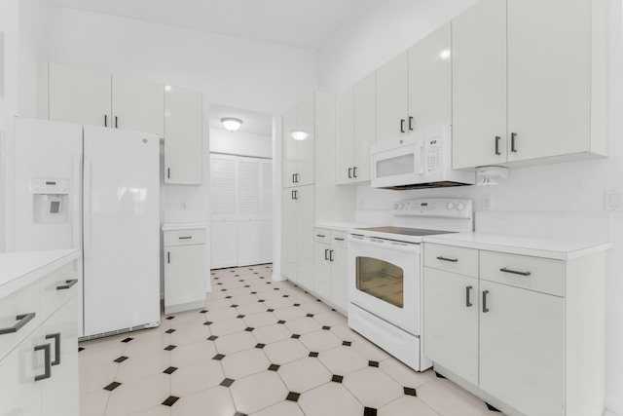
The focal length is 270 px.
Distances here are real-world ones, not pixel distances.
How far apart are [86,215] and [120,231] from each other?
0.88ft

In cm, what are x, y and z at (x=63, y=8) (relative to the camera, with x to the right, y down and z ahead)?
(-281, -226, 311)

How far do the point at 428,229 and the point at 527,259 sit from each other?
1.10m

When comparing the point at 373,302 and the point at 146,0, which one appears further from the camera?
the point at 146,0

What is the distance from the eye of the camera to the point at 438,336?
5.84ft

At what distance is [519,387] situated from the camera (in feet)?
4.57

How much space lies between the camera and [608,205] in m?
1.50

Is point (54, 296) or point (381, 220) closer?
point (54, 296)

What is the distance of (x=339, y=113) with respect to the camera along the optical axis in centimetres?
327

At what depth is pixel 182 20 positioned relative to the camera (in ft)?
11.4

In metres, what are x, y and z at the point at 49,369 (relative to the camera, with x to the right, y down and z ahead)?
(-0.87, 0.54, 0.91)

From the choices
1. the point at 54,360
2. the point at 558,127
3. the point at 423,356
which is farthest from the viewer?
the point at 423,356

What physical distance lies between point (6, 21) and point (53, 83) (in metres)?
0.50

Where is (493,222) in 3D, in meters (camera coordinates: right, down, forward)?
(1.34, 0.11, 2.03)

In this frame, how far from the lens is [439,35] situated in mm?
2039

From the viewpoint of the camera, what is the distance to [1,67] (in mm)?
2229

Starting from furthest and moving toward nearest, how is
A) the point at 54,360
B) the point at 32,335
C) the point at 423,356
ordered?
the point at 423,356 → the point at 54,360 → the point at 32,335

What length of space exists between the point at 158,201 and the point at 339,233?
176 centimetres

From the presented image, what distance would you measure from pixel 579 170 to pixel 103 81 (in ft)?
13.3

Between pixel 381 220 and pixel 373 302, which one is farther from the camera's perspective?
pixel 381 220

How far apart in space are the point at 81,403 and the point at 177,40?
3.87 m

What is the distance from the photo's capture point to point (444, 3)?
240 cm

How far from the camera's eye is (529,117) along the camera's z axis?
61.4 inches
